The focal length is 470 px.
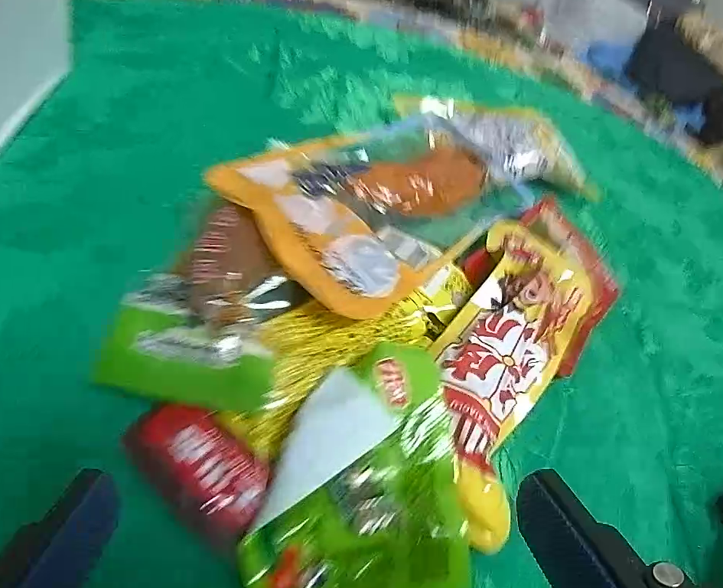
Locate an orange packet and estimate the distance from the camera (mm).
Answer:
(355, 217), 206 mm

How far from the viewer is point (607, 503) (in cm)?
17.7

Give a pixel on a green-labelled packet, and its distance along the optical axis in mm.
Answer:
(180, 347), 150 mm

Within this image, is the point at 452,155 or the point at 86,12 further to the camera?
the point at 86,12

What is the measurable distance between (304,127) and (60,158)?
0.493 feet

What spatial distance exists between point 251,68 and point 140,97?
9.5 cm

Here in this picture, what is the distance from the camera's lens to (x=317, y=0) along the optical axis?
0.736 m

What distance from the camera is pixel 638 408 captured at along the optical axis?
22.0cm

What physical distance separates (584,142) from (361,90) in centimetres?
24.5

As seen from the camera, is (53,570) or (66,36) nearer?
(53,570)

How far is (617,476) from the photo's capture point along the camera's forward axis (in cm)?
18.8

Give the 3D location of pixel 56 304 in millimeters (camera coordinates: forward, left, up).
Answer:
(161, 121, -2)

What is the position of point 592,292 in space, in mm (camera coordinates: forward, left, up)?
(261, -139, 4)

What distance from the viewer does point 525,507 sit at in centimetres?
10.6

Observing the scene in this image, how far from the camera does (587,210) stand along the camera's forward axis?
1.098ft

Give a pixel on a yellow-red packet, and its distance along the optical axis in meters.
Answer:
(516, 347), 0.185 meters

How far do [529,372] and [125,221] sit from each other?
0.190 metres

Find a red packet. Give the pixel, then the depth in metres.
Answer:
[202,478], 0.132 metres

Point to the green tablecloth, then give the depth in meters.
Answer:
(19, 284), 0.161 meters

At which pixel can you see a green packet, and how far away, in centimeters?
(370, 537), 13.0 centimeters

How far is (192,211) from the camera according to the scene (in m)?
0.213

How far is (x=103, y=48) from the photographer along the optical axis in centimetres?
30.6

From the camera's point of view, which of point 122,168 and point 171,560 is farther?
point 122,168
